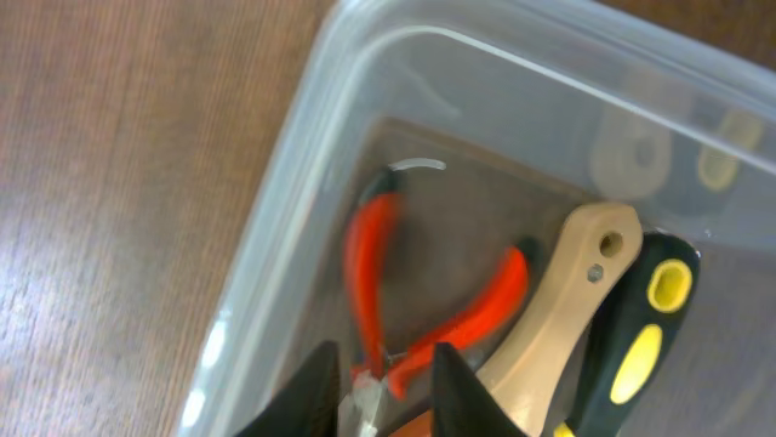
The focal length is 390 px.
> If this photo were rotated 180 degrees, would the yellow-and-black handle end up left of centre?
yes
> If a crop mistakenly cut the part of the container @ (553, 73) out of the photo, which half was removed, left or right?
right
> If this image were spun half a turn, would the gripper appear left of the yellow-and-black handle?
no
